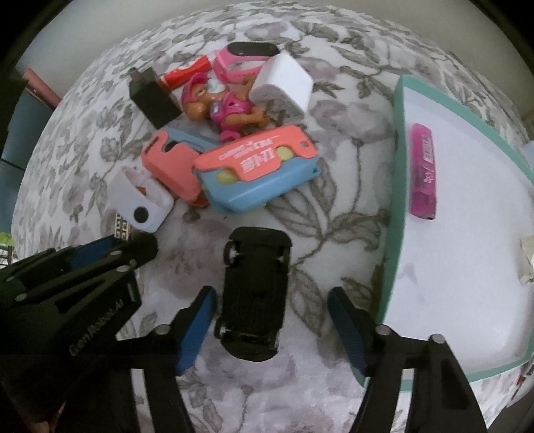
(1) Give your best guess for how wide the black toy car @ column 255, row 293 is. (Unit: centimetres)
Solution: roughly 3.4 cm
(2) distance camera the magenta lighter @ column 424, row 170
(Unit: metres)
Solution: roughly 0.112 m
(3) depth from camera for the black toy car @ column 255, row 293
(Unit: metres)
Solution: roughly 0.102 m
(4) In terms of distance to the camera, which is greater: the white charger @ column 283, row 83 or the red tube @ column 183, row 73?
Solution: the red tube
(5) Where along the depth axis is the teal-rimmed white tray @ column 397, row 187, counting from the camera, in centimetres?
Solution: roughly 11.6 cm
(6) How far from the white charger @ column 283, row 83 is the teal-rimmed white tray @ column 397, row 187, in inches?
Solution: roughly 4.0 in
